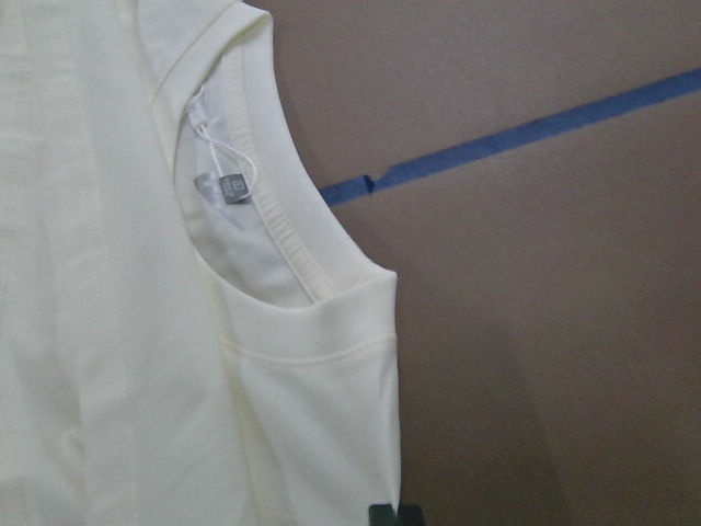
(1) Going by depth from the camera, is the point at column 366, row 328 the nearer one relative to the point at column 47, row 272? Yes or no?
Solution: Yes.
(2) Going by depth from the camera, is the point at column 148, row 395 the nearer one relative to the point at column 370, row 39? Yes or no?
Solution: Yes.
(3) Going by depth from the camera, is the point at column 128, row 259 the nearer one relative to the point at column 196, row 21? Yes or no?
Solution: Yes.
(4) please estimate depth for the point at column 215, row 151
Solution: 23.8 cm.
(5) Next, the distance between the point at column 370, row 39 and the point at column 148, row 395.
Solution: 19.4 cm.
